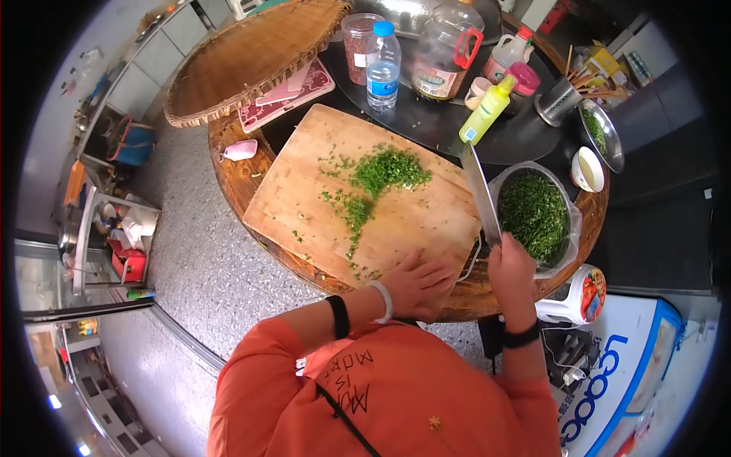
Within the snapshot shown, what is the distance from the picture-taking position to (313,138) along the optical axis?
446 millimetres

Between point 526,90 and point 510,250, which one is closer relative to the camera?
point 510,250

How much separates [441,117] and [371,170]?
0.248 m

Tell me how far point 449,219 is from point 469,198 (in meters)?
0.064

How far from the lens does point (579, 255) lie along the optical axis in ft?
1.533

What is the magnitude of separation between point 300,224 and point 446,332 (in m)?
1.126

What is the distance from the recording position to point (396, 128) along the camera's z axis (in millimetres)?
574

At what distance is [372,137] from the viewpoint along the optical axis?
43.8cm

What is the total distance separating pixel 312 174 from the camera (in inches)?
17.18

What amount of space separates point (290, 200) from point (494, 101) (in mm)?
419

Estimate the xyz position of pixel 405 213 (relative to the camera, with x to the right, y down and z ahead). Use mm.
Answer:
(64, -55, 435)

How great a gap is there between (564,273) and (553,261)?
12.3 cm

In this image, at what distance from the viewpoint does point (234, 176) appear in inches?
18.93

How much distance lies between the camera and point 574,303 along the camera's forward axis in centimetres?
79.5

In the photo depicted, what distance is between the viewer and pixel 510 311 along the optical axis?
0.891 ft

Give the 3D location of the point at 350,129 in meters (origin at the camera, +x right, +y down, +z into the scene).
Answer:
(-0.043, -0.234, 0.444)

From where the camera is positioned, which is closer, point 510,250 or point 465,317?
point 510,250

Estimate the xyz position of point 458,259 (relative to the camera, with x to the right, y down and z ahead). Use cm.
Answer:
(16.7, 3.3, 43.0)

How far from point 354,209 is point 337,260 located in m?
0.099

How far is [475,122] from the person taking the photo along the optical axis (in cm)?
37.9
